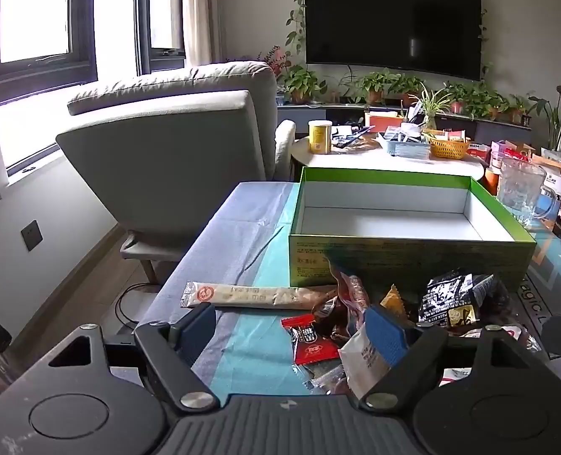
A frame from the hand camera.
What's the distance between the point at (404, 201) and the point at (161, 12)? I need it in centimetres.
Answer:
232.5
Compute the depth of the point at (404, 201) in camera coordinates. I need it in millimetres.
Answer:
471
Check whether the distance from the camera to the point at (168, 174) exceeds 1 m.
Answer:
no
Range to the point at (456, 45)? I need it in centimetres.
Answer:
211.4
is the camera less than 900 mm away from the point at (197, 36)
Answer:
no
